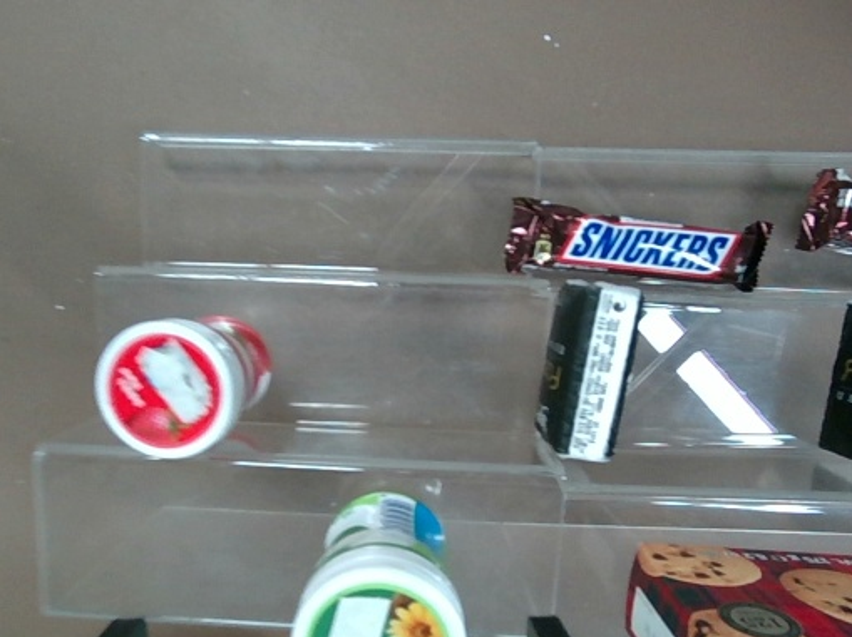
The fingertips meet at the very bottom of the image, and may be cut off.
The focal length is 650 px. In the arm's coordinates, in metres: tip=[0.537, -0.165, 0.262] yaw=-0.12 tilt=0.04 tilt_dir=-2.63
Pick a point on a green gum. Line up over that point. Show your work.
Green gum: at (380, 631)
Spot straight below the gripper: (356, 547)
Offset right in the image ≈ 0.007 m
Offset up in the image ≈ -0.023 m
Image right, in the arm's axes = (cos(yaw), sin(yaw)) = (cos(-0.12), sin(-0.12)) = (0.993, -0.120)
Image up, in the arm's axes = (-sin(yaw), cos(yaw)) = (0.120, 0.993)
Move = offset right × image right + offset up × image up = 0.007 × (0.993, -0.120) + (-0.023) × (0.120, 0.993) = (0.004, -0.024) m
New position = tip + move = (0.537, -0.165) + (0.004, -0.024) = (0.541, -0.189) m
Length of the move = √(0.004² + (-0.024)²) = 0.024 m
Lined up to begin with (within 0.02 m)? 0.024 ≥ 0.02, so no
